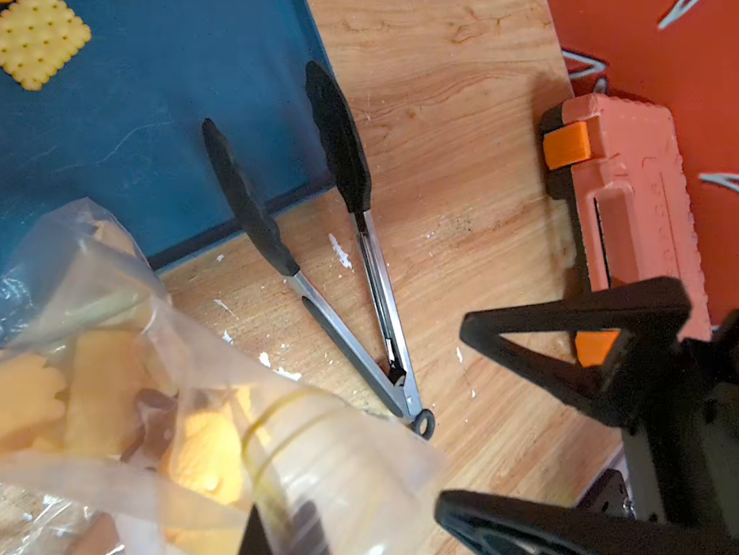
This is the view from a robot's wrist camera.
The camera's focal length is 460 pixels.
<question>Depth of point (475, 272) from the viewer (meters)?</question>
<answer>0.428 meters.</answer>
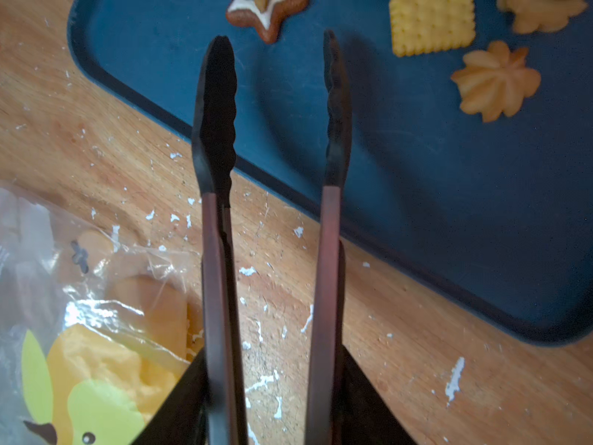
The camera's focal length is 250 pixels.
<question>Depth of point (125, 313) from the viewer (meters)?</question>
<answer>0.139 meters.</answer>
